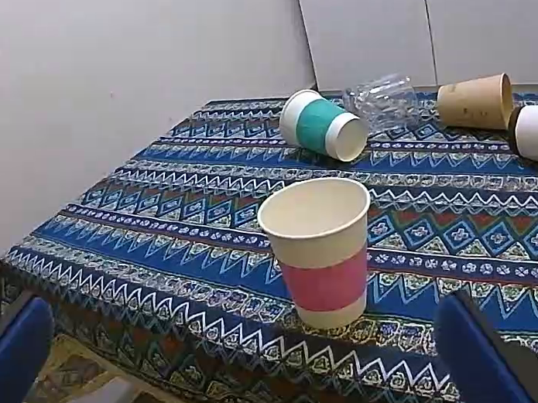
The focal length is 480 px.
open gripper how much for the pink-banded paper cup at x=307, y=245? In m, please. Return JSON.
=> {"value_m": 0.061}
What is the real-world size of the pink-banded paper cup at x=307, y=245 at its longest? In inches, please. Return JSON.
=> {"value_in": 4.3}
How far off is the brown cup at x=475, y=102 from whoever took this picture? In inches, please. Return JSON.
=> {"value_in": 19.9}
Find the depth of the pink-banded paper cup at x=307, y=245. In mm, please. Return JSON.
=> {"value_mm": 287}
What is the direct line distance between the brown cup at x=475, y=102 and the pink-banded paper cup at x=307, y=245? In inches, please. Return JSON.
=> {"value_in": 13.5}
